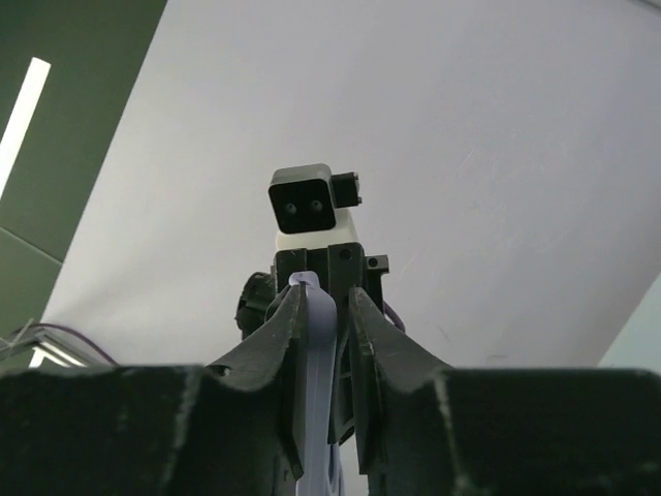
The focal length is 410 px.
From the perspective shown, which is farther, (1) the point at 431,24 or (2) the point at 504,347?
(2) the point at 504,347

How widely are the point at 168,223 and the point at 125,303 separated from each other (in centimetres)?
18.9

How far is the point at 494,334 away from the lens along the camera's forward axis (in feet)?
2.281

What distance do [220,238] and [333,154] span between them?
255mm

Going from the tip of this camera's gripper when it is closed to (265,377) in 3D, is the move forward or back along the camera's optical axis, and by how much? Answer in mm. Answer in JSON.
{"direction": "back", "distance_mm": 80}

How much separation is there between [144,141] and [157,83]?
0.105m

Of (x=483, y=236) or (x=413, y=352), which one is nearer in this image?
(x=413, y=352)

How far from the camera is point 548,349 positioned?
68.4cm

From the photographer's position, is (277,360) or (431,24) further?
(431,24)

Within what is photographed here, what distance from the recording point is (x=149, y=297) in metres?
0.780

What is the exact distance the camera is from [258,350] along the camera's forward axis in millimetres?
88

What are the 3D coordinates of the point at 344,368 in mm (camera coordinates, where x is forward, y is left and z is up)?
(239, -5, -70)

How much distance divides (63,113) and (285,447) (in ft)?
4.367

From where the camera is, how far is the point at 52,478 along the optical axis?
0.030 metres

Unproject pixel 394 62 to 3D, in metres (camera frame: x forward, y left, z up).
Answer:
(0.659, -0.096, 0.308)

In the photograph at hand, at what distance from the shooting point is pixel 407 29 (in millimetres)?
649

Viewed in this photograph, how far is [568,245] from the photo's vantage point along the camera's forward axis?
65.7 centimetres

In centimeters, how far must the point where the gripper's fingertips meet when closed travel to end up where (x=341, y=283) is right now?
9.4

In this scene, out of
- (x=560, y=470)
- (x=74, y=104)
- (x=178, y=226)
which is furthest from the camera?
(x=74, y=104)

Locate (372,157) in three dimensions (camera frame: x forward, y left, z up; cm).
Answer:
(68.4, -6.3, 15.7)

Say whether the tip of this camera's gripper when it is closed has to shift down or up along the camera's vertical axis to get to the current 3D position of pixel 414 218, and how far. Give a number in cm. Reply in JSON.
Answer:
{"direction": "up", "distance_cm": 7.1}

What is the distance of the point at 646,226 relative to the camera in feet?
2.082

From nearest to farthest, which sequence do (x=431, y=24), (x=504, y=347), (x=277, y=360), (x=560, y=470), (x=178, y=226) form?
(x=560, y=470), (x=277, y=360), (x=431, y=24), (x=504, y=347), (x=178, y=226)

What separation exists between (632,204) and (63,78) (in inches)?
53.17

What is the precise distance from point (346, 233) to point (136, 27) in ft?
3.570

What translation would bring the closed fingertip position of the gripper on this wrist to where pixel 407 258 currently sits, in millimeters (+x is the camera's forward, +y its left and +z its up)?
(550, -126, 3)

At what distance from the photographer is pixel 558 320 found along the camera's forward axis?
0.675 m
